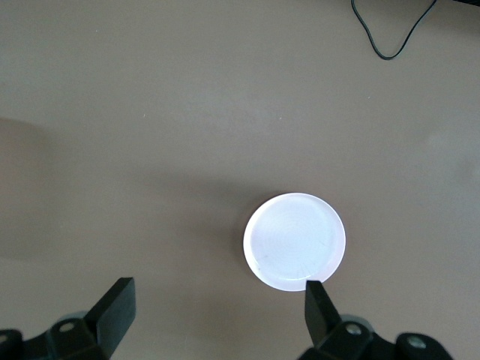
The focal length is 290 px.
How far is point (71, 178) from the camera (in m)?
0.526
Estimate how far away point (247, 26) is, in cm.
49.5
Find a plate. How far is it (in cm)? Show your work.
Position in the image: (294, 238)
Opposite edges: (244, 241), (345, 241)
Size in pixels = 345 − 244 = 101 px
True size ≈ 18.5 cm
Distance = focal length × true size / size in pixels = 290 × 18.5 / 101 = 53.1 cm
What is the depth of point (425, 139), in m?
0.521
